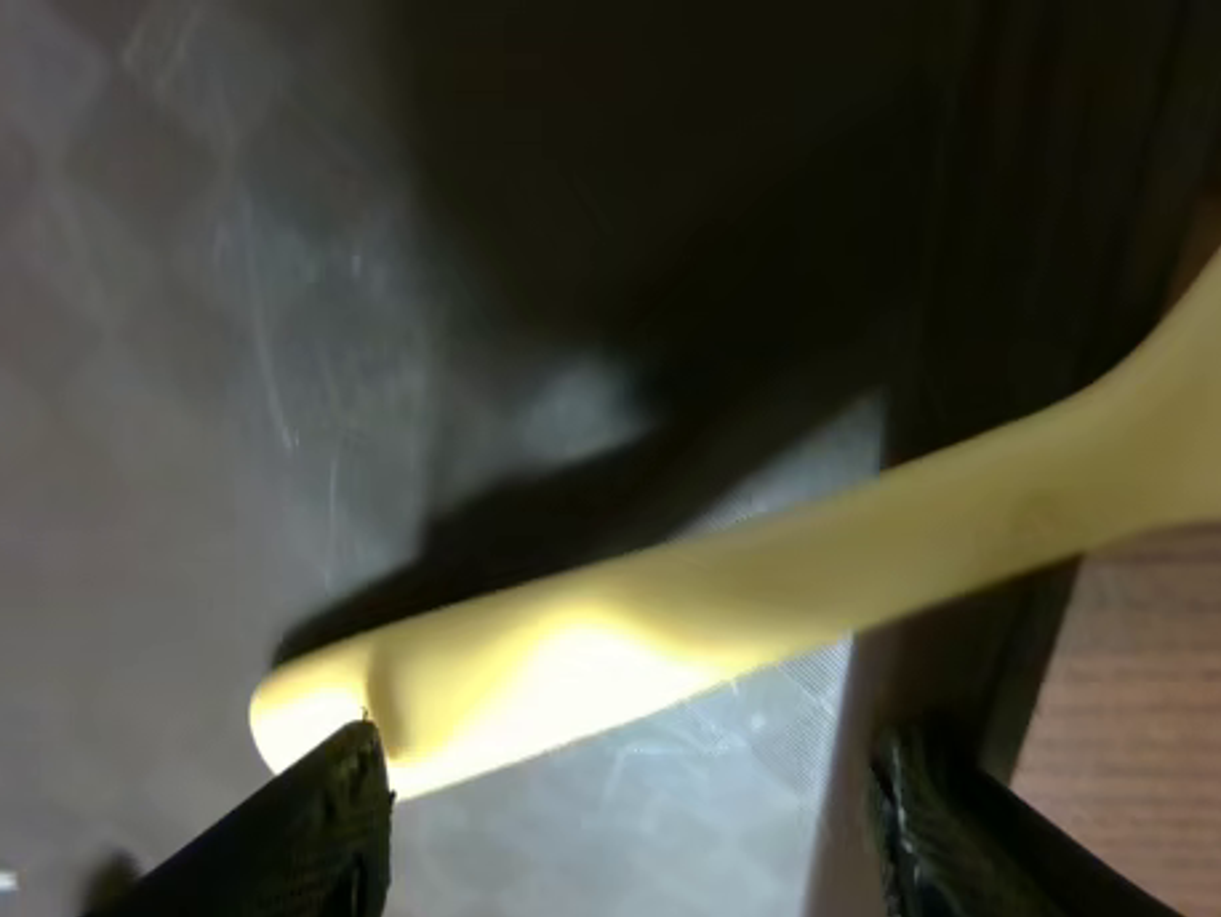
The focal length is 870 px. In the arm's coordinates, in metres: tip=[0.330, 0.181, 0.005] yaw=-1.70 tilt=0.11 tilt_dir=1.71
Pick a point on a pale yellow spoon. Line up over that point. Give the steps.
Pale yellow spoon: pixel (838, 545)
Going straight down, the gripper lands at: (623, 730)
Gap right in the image ~ 0.022 m
Gap up in the image ~ 0.028 m
Image right, in the arm's axes = (cos(yaw), sin(yaw)) = (cos(-1.70), sin(-1.70)) = (-0.129, -0.992)
Image up, in the arm's axes = (-sin(yaw), cos(yaw)) = (0.992, -0.129)
Move = gap right * image right + gap up * image up = 0.022 * (-0.129, -0.992) + 0.028 * (0.992, -0.129) = (0.025, -0.025) m
Goal = tip + move = (0.330, 0.181) + (0.025, -0.025) = (0.355, 0.156) m
Length of the move = sqrt(0.025**2 + (-0.025)**2) = 0.035 m
Lined up before moving (within 0.02 m)? 0.035 >= 0.02, so no
